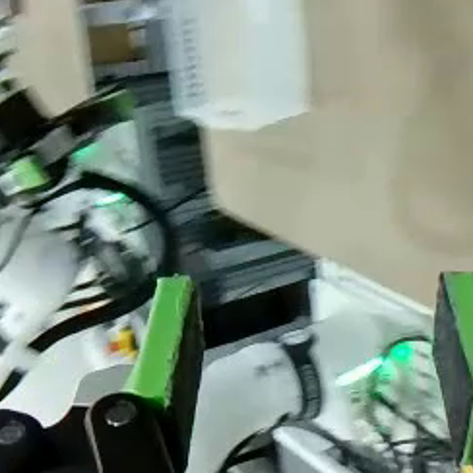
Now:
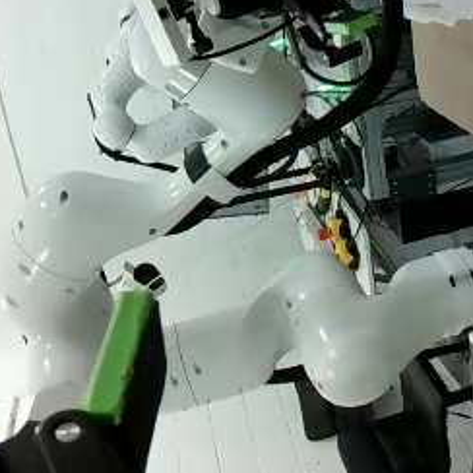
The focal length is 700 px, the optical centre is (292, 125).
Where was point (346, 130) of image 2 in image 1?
[131, 242]
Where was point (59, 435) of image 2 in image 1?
on the gripper
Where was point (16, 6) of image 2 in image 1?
out of view
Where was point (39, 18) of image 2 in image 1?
out of view
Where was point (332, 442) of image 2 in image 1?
out of view
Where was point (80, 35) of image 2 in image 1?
out of view
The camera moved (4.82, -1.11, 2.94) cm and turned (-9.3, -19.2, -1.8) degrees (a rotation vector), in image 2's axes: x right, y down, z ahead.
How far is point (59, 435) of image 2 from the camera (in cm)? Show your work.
Same point in image 1: it moves with the camera, so can't triangulate
Estimated depth ≈ 10.7 cm
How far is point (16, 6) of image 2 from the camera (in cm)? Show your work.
Same point in image 1: out of view, so can't triangulate
Estimated depth ≈ 394.5 cm
